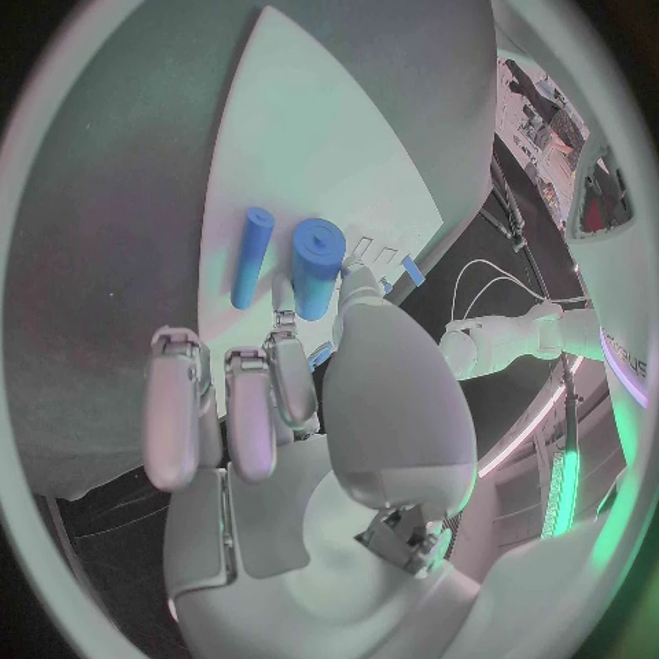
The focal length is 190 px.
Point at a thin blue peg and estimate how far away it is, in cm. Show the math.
Position in the image: (251, 256)
Endpoints: (238, 307), (263, 209)
Span in the image = √((263 - 238)² + (307 - 209)²) = 101 px
Actual span ≈ 4.8 cm
Depth = focal length · actual span / span in the image = 190 · 4.8 / 101 = 9.0 cm
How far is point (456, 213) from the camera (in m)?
0.314
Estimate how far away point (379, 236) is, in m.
0.181
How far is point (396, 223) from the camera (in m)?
0.180
